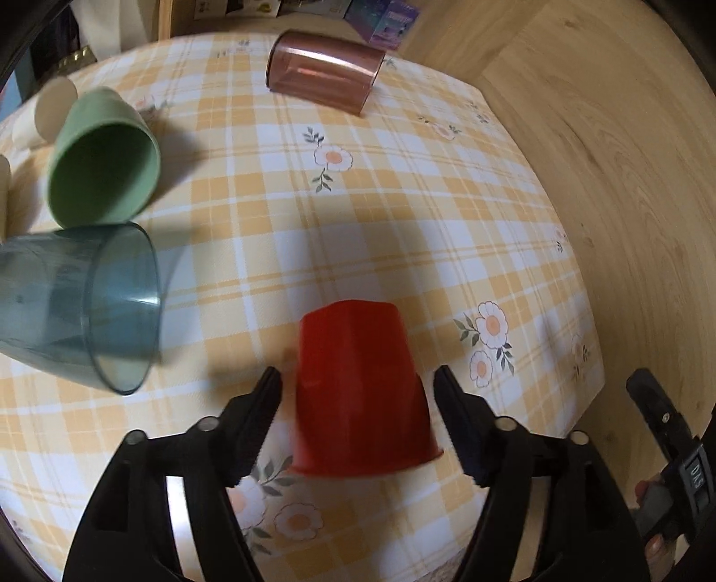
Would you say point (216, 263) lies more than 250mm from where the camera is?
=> Nope.
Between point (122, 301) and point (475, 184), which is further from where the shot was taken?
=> Point (475, 184).
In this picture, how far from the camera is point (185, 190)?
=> ~138mm.
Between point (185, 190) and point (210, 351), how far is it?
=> ~100mm.
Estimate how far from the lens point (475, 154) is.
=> ~272mm.
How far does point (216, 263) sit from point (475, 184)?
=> ~248mm.
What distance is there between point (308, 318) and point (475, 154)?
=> ~287mm.
